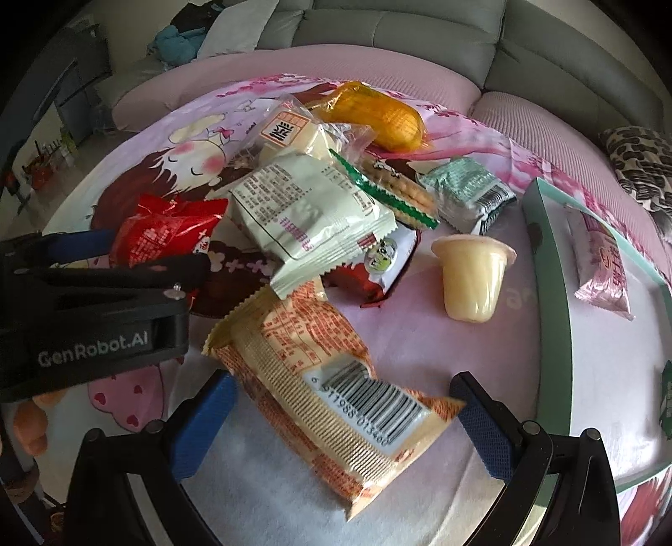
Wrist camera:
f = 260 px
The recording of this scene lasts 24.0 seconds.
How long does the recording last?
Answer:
24.0 seconds
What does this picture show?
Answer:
A black gripper with blue pads is positioned around a wrapped snack on a table covered with a cartoon-print cloth, with more snacks, an open tray and a sofa nearby.
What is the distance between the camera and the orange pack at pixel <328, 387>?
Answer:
About 8.2cm.
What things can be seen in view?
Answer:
Snack packets, jelly cup, tray, tablecloth, gripper, sofa, cushions
